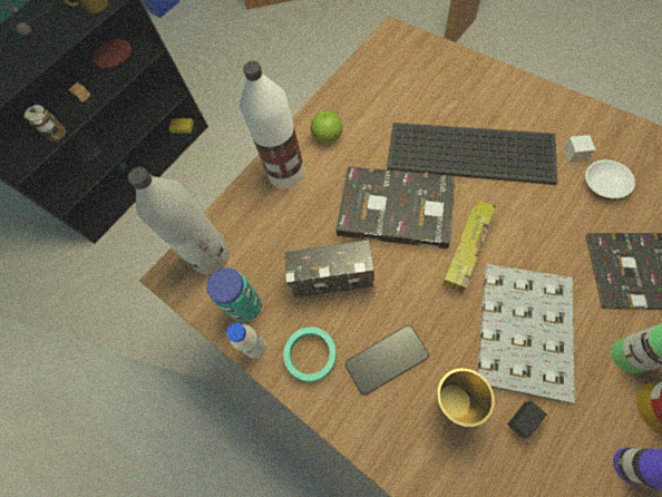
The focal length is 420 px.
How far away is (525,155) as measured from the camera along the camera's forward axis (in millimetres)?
917

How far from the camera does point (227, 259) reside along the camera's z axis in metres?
0.893

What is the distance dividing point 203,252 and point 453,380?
51.1 centimetres

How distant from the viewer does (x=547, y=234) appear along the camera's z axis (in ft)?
2.801

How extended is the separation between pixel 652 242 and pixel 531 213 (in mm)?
221

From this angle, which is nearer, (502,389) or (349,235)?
(502,389)

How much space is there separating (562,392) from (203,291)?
69.7 cm

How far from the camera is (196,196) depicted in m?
1.805

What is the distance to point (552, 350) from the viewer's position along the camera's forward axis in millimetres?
751

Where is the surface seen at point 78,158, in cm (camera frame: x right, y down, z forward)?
(-102.1, -36.2, 165.8)

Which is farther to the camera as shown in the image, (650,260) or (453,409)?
(650,260)

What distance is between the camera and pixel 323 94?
1062 mm

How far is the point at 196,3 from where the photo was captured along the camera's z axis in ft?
7.668

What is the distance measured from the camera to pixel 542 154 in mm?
911

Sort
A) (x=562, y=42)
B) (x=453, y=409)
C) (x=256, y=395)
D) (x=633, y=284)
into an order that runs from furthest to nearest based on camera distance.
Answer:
(x=562, y=42) > (x=256, y=395) > (x=633, y=284) > (x=453, y=409)

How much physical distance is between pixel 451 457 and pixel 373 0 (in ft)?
7.351

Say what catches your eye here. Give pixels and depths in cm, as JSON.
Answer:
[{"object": "cup", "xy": [465, 397], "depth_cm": 74.1}, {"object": "book", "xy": [397, 207], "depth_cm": 87.6}, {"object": "box", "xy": [468, 246], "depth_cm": 81.8}, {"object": "block", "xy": [527, 419], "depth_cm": 68.9}]

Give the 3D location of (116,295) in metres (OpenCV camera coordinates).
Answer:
(-0.858, 0.189, 1.649)
